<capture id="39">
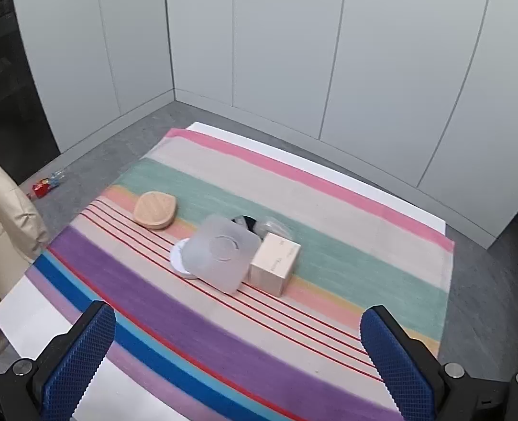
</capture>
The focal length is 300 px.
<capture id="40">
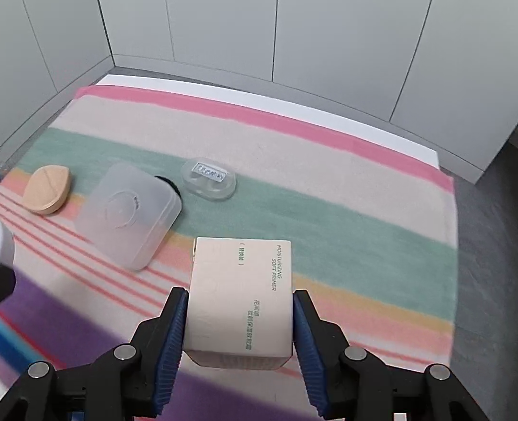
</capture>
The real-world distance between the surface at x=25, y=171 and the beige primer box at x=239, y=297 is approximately 37 cm.
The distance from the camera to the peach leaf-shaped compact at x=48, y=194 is 27 cm.
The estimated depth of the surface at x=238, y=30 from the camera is 97 cm.
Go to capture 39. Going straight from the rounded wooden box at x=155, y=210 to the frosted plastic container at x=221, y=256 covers 14 cm.
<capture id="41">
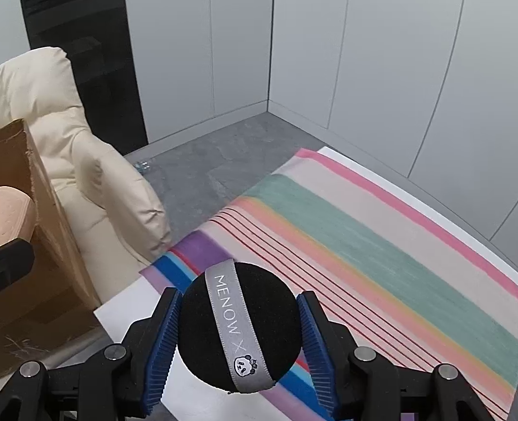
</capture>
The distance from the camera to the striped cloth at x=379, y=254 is 43 cm.
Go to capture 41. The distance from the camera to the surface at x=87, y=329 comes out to 36 cm.
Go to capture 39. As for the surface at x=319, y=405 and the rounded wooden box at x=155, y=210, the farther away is the rounded wooden box at x=155, y=210.
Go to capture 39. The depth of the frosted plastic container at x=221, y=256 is 35 cm.
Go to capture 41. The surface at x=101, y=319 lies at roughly 33 cm from the camera.
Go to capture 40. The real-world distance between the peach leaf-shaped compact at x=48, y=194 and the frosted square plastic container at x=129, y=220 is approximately 13 cm.
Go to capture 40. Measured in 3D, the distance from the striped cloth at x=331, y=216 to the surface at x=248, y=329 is 20 cm.
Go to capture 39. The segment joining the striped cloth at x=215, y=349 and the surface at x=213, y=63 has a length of 137 cm.
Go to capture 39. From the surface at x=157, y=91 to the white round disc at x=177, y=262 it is 144 cm.
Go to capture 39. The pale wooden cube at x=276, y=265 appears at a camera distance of 33 cm.
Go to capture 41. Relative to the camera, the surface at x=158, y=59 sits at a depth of 108 cm.
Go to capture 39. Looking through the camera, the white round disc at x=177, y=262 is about 37 cm away.
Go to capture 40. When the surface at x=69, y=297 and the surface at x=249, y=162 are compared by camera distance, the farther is the surface at x=249, y=162.
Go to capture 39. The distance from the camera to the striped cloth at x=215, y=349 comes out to 31 cm.
